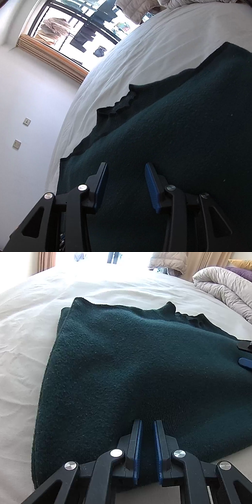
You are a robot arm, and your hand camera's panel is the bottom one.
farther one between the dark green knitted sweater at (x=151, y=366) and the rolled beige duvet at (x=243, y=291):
the rolled beige duvet
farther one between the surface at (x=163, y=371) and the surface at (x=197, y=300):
the surface at (x=197, y=300)
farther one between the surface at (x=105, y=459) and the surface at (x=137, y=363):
the surface at (x=137, y=363)
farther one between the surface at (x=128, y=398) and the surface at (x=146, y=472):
the surface at (x=128, y=398)
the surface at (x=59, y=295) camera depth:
30.9 cm
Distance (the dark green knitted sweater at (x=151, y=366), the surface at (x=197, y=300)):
63.5 cm
